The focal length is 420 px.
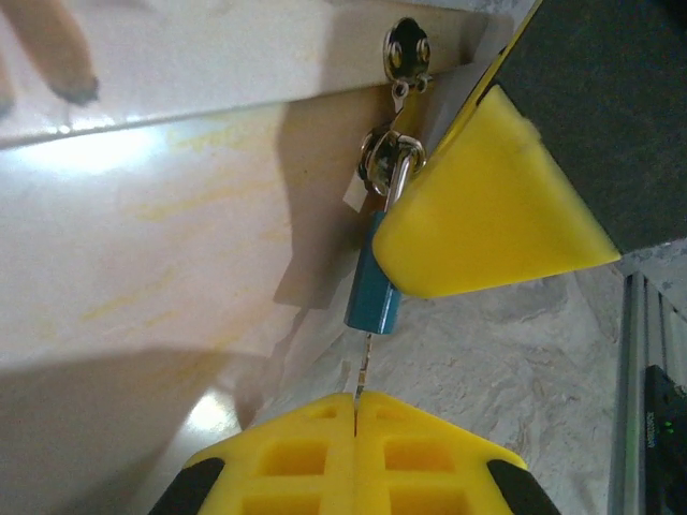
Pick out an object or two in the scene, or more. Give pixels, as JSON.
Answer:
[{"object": "small hasp", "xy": [406, 47]}, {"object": "padlock", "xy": [371, 288]}, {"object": "key", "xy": [362, 376]}]

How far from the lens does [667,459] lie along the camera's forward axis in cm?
35.0

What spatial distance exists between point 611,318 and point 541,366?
20.1 cm

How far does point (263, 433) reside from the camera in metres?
0.072

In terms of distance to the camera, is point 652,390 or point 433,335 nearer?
point 433,335

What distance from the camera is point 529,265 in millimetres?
66

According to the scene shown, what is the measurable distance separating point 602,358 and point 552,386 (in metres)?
0.116

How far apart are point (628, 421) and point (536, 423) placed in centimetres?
13.9

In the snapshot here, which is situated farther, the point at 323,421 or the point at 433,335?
the point at 433,335

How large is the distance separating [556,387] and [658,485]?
107 mm

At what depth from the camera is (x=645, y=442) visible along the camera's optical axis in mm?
361

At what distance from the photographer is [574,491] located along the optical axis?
0.921 ft

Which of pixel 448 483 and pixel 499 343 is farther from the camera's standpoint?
pixel 499 343

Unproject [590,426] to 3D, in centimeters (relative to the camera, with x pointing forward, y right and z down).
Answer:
(33.4, 20.0, 13.5)

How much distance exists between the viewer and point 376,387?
23.7 centimetres

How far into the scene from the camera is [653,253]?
567mm

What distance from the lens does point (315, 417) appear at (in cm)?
7.8

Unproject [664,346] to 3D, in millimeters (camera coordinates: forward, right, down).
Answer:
(509, 396, 108)
